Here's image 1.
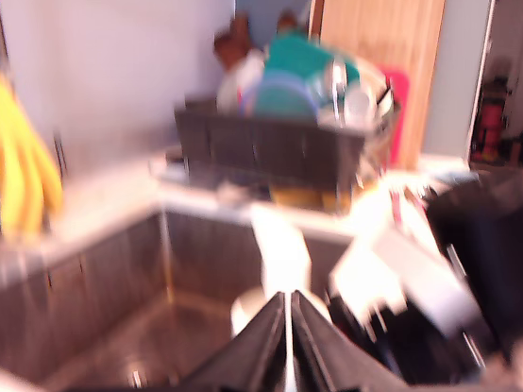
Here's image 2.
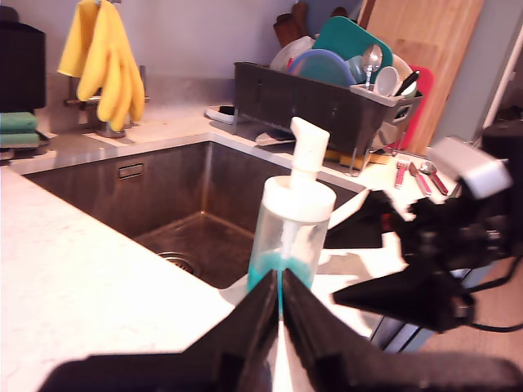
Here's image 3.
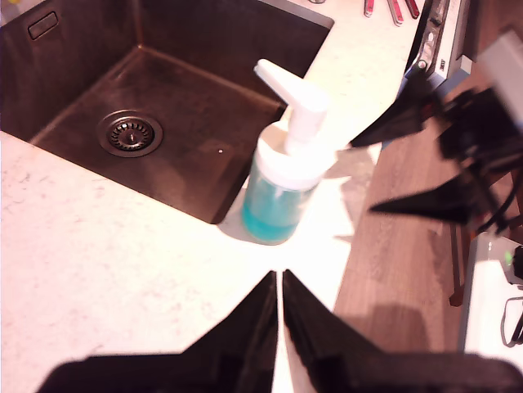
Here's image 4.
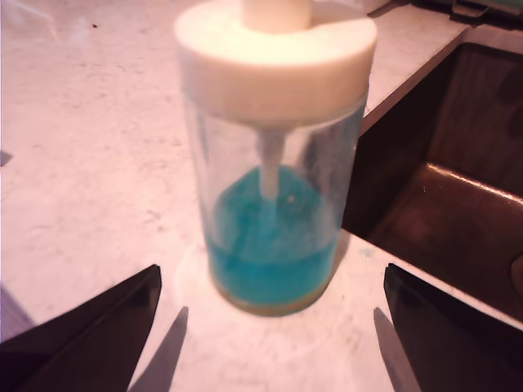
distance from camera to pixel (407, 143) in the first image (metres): 1.093
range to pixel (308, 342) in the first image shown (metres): 0.096
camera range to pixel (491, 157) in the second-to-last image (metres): 0.308
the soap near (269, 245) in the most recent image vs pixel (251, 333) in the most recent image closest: soap near (269, 245) in the most recent image
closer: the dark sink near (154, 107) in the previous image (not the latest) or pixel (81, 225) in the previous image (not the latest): pixel (81, 225) in the previous image (not the latest)
